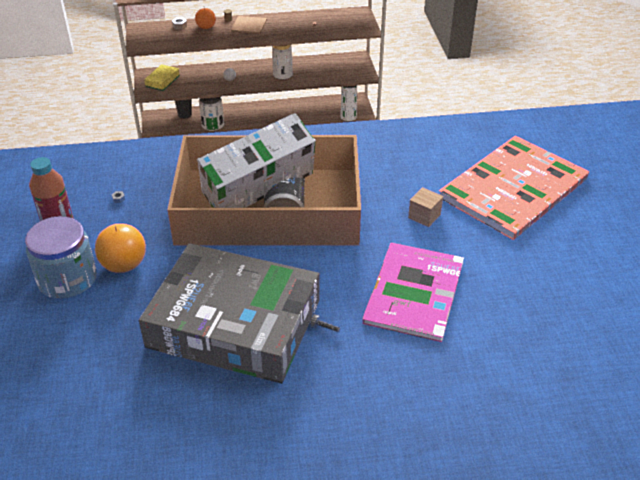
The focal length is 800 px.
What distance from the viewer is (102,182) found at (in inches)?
55.82

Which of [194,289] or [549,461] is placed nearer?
[549,461]

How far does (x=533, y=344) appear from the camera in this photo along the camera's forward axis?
3.750 ft

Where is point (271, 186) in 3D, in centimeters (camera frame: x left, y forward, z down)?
(7.9, 130.4, -8.7)

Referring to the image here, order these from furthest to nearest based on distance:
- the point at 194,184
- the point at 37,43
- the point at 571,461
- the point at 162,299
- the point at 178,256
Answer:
the point at 37,43 > the point at 194,184 > the point at 178,256 > the point at 162,299 > the point at 571,461

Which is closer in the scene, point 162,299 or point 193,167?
point 162,299

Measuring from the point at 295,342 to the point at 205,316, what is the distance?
0.13m

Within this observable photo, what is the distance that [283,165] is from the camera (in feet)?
4.17

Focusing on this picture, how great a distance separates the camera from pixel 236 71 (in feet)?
8.46

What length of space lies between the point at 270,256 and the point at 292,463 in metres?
0.38

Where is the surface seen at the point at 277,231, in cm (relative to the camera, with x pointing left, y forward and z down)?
(6.7, 127.6, -1.3)

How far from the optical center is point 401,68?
3.53m

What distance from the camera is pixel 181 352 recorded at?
3.665 feet

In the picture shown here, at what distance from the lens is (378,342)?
1146mm

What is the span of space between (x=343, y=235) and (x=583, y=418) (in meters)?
0.45

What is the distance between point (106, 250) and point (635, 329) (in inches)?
30.91

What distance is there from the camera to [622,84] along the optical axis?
3.43 m
